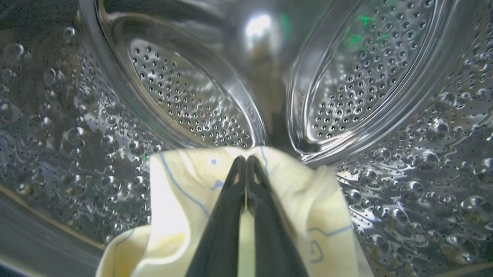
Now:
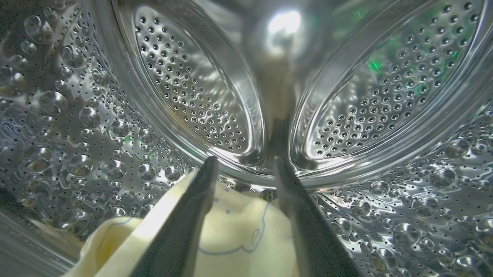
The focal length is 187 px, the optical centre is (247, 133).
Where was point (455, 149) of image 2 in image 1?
[443, 103]
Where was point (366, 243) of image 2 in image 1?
[377, 207]
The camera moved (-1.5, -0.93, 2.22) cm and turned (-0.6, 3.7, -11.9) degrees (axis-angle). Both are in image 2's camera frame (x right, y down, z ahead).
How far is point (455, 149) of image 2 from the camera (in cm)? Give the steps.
In image 1: (443, 103)
Lens distortion: too large to triangulate
Depth ≈ 20.3 cm
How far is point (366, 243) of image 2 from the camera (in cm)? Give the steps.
In image 1: (377, 207)
Lens distortion: small
With the camera's turn undone = (377, 207) rotated by (0.6, -3.7, 11.9) degrees = (343, 225)
Parallax in x = 343 - 366 = -23 px
Pixels from centre = 343 - 247 = 96 px
Depth = (focal length × move right - pixels from centre × move ahead) / parallax = (187 × (-1.5) - 96 × 2.22) / (-23) = (-280.5 - 213.12) / (-23) = -493.62 / (-23) = 21.5 cm
